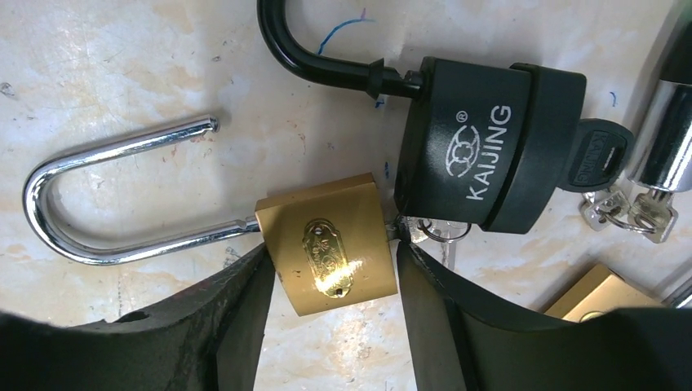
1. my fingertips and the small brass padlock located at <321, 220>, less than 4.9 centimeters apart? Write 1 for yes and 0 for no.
1
